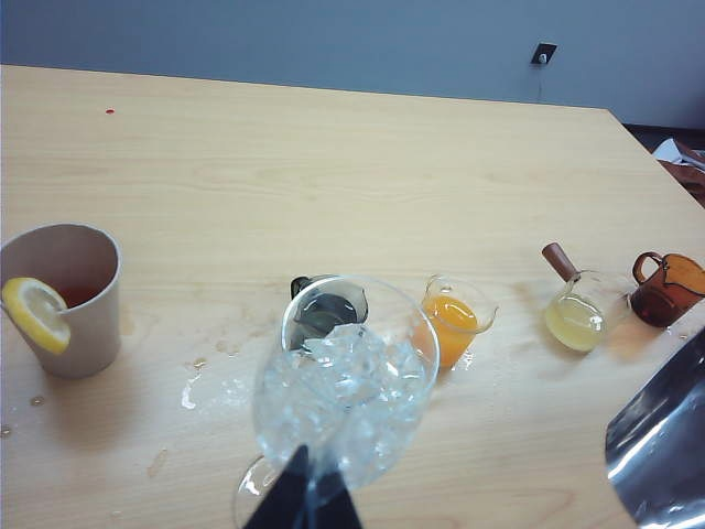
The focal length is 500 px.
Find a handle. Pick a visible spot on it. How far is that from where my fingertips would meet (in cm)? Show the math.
Where the fingertips would meet: at (313, 466), depth: about 9.5 cm
Handle: at (554, 254), depth: about 52.1 cm
Forward = object depth - fingertip depth = 52.1 - 9.5 = 42.6 cm
Right of the fingertips: about 20.9 cm
Down from the fingertips: about -5.0 cm
Distance = sqrt(forward^2 + right^2 + down^2) = sqrt(42.6^2 + 20.9^2 + (-5.0)^2) = 47.7 cm
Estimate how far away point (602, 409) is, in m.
0.46
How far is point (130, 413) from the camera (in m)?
0.36
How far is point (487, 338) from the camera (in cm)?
48.1
